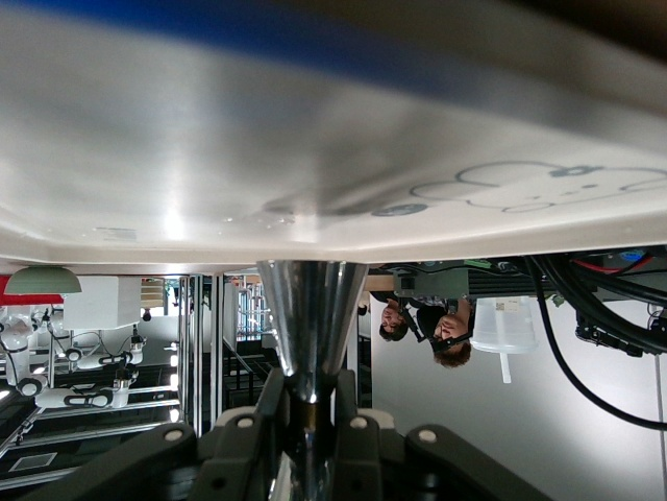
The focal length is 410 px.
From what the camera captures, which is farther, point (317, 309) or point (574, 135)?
point (317, 309)

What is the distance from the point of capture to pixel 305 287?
12.1cm

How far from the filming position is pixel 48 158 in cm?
7.9

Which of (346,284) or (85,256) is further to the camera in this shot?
(85,256)

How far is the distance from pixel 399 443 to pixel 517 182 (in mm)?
79

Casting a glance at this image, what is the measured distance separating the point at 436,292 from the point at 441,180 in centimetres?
38.5

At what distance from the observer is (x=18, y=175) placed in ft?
0.304

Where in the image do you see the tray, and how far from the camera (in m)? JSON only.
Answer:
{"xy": [314, 124], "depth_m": 0.064}

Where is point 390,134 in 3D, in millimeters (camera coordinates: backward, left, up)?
(-69, -9, 21)

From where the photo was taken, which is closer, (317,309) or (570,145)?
(570,145)

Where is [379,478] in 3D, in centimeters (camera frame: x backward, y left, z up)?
(-8.8, -0.9, -4.9)

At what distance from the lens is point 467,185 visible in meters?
0.107

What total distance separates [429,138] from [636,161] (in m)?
0.050

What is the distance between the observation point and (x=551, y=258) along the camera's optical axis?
9.82 inches

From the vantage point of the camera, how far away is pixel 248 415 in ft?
0.399

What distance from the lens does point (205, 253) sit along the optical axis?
0.311 m

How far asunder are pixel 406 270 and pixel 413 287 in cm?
2.3

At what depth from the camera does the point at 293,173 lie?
0.095 meters

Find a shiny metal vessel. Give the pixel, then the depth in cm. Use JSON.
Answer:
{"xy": [311, 308], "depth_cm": 12.3}
